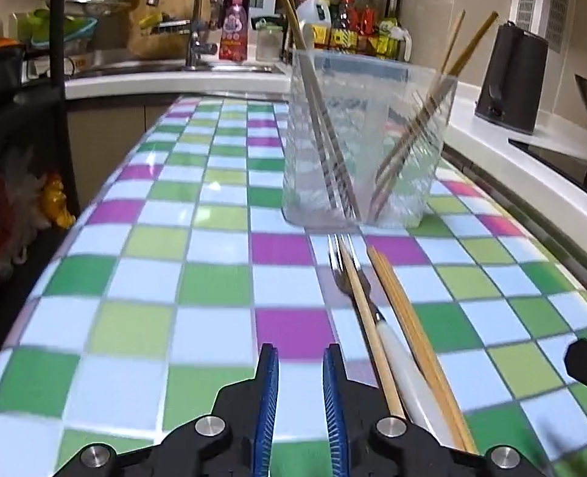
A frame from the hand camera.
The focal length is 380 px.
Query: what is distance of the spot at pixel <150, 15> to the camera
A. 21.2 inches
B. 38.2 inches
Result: B
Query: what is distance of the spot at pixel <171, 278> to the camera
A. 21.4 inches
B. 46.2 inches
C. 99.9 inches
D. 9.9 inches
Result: D
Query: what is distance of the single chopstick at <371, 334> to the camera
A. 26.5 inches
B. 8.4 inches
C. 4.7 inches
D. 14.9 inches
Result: B
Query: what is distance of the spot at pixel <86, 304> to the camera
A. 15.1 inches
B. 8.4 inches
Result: B
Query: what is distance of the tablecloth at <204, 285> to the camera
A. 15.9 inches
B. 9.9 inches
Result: B
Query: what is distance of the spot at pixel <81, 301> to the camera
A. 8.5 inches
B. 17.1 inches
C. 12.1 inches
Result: A
